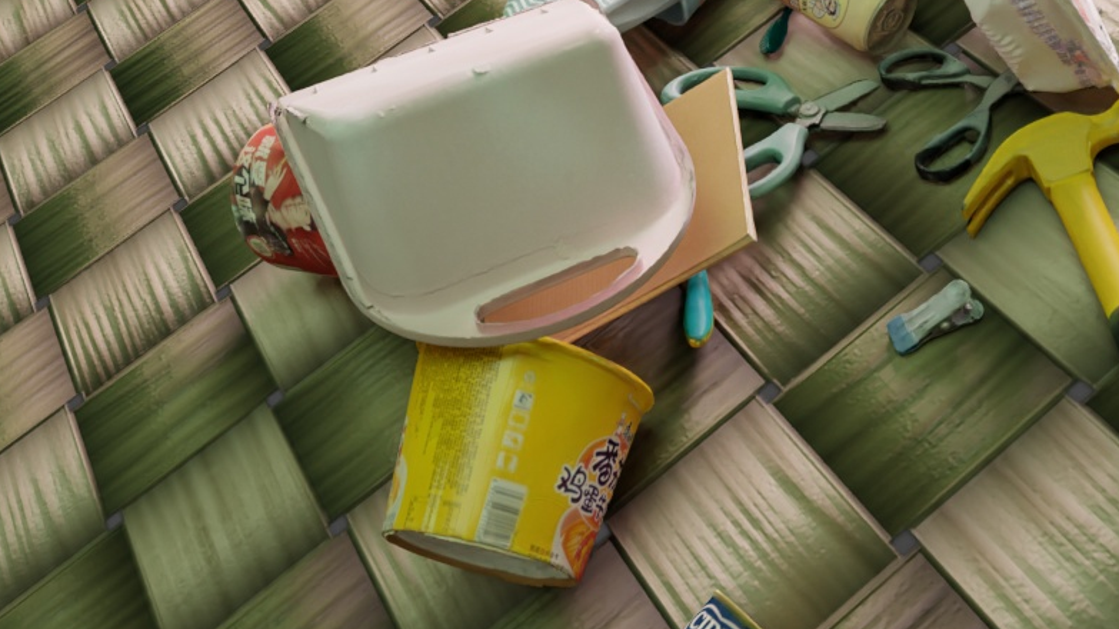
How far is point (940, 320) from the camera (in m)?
0.743
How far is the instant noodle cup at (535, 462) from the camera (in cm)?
71.9
